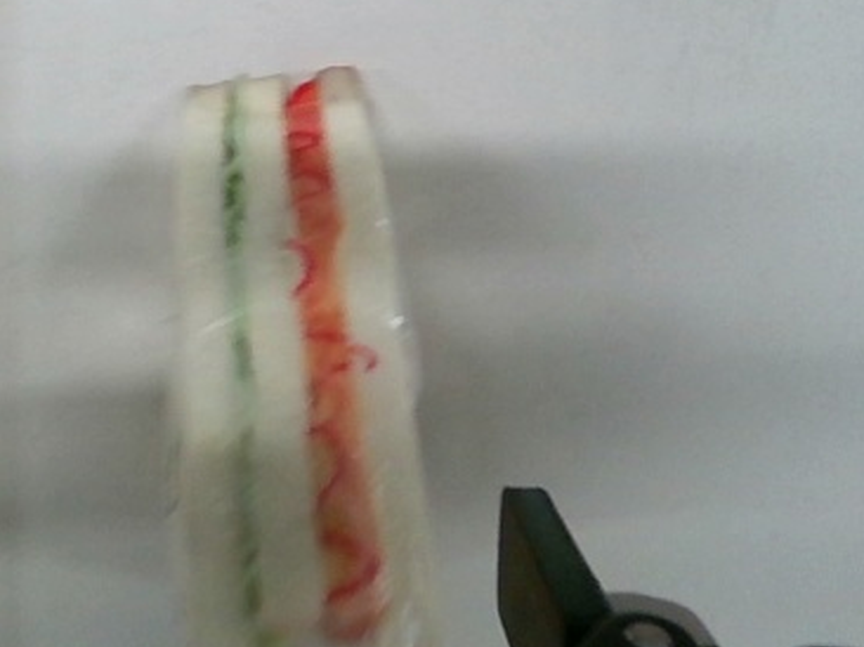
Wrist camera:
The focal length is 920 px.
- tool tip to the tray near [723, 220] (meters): 0.184
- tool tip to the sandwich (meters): 0.028
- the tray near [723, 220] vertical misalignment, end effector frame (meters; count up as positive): 0.029
